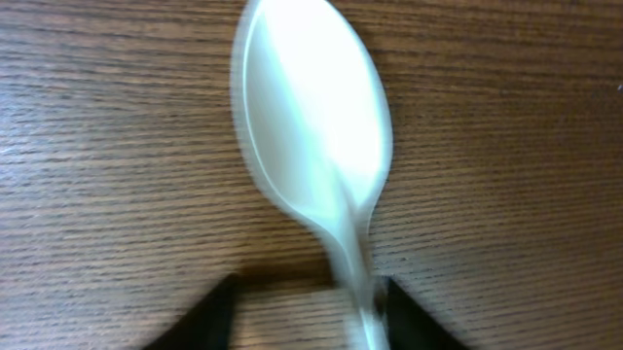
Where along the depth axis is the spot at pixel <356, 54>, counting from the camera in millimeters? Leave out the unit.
86

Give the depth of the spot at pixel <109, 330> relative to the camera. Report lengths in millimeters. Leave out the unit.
96

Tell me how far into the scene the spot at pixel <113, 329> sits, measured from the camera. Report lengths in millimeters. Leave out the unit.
96

